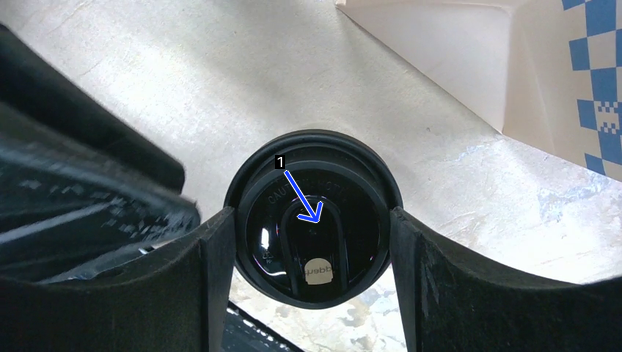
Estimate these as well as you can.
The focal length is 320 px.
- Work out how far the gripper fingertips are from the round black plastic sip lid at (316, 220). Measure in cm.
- 0.8 centimetres
